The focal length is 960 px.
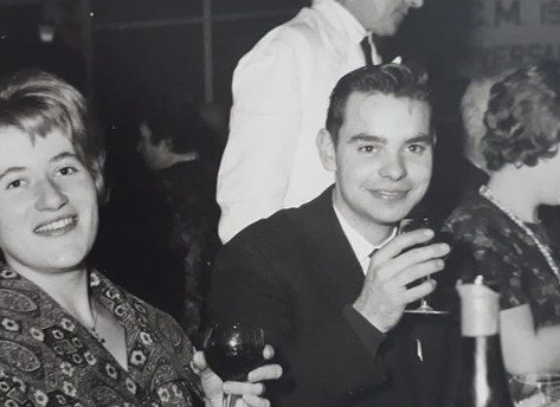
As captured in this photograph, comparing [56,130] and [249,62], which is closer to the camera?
[56,130]

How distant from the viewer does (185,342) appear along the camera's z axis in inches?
66.7

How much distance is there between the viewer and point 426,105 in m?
1.81

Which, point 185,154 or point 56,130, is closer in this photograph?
point 56,130

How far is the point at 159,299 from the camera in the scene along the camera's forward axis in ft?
6.55

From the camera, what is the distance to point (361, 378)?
5.44 ft

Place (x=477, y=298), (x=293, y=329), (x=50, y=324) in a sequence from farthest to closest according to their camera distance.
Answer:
(x=293, y=329), (x=50, y=324), (x=477, y=298)

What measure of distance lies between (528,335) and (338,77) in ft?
2.05

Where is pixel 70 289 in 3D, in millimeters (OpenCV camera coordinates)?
(-345, 141, 1570)

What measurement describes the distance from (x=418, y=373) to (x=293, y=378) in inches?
9.9

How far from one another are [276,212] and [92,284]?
40 cm

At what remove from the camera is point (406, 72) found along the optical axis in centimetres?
181

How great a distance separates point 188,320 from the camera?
197cm

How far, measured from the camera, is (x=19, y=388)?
131cm

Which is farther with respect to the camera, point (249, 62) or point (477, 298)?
point (249, 62)

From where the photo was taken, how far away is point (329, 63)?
1833 mm

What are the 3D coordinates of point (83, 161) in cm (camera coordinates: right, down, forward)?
(-32, -7, 157)

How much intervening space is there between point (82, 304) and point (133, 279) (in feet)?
1.58

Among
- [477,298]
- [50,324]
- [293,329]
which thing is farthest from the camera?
[293,329]

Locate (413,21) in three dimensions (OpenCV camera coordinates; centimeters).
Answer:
(26, -35, 188)

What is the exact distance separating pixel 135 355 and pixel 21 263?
0.24 m

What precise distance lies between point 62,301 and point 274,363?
40cm

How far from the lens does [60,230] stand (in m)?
1.54
